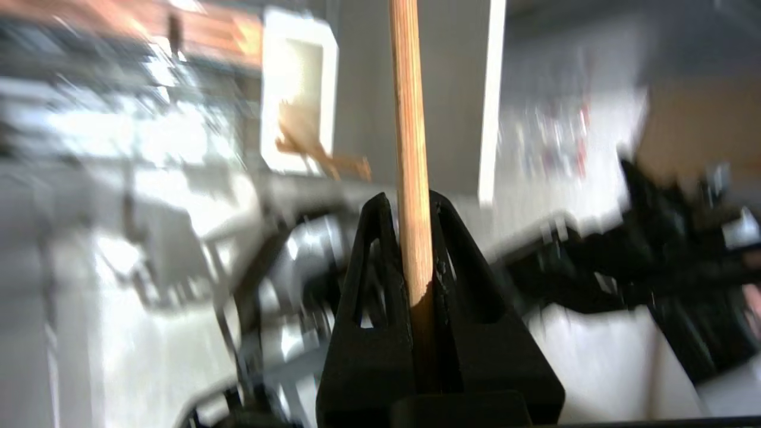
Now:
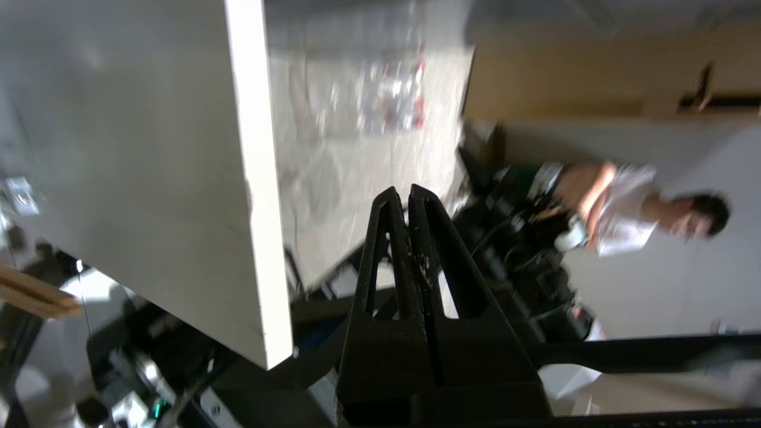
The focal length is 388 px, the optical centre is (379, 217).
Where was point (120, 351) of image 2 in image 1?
[317, 299]
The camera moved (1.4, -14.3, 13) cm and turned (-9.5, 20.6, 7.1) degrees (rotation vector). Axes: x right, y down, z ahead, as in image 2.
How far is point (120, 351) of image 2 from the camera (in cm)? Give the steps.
In image 1: (317, 299)
Lens distortion: small
Corrected for the turn = (317, 299) rotated by (9.5, -20.6, -7.1) degrees = (170, 256)
Shift in y = 256 - 351 = -95 px
Pixels from centre = 256 - 217 = 39 px
Depth = (focal length × move down - pixels from centre × move ahead) / shift = (388 × (-14.3) - 39 × 13) / (-95) = (-5548.4 - 507) / (-95) = -6055.4 / (-95) = 63.7 cm
